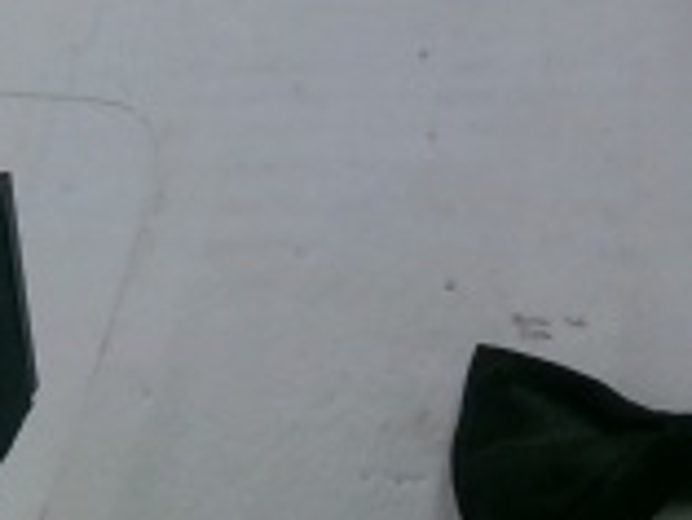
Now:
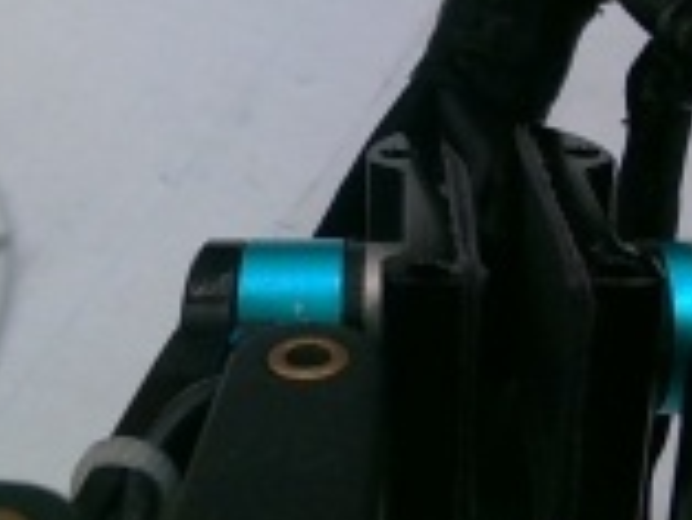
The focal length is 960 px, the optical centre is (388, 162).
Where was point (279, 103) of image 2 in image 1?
out of view
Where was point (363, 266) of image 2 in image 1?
on the gripper
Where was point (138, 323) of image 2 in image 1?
out of view
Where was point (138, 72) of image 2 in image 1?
out of view
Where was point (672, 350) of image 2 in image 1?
on the gripper
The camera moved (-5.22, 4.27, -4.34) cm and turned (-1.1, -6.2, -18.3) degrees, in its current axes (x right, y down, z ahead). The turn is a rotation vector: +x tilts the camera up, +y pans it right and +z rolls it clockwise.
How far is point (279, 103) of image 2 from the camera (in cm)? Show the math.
Match in image 1: out of view, so can't triangulate
Depth ≈ 28.0 cm
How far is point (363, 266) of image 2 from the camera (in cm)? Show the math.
Match in image 1: it moves with the camera, so can't triangulate
Depth ≈ 8.4 cm
